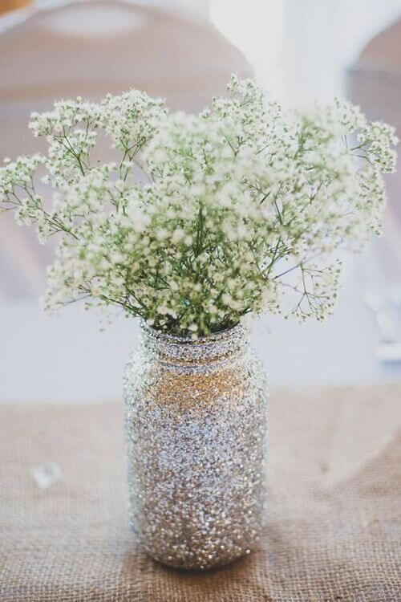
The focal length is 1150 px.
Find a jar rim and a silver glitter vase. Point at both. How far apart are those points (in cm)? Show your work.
Jar rim: pixel (194, 339), depth ≈ 77.2 cm
Silver glitter vase: pixel (196, 446), depth ≈ 80.8 cm
Gap across the image ≈ 7.7 cm
Depth gap = 80.8 - 77.2 = 3.6 cm
Total distance = sqrt(gap across the image^2 + depth gap^2) = sqrt(7.7^2 + 3.6^2) = 8.5 cm
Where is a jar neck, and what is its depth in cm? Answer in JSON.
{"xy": [196, 346], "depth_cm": 78.3}
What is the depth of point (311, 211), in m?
0.728
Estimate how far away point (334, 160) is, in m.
0.718
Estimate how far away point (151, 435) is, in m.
0.815
